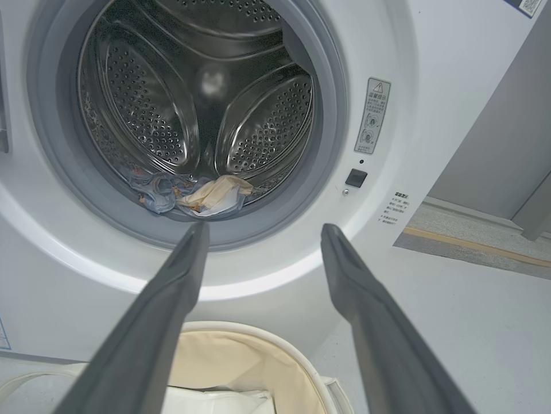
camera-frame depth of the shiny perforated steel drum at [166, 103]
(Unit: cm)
57.6 cm
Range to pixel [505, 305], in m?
1.086 m
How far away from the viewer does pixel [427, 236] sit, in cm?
127.9 cm
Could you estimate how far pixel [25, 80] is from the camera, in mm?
246 mm
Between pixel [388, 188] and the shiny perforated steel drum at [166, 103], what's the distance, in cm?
47.2 cm
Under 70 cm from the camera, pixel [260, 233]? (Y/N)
Y
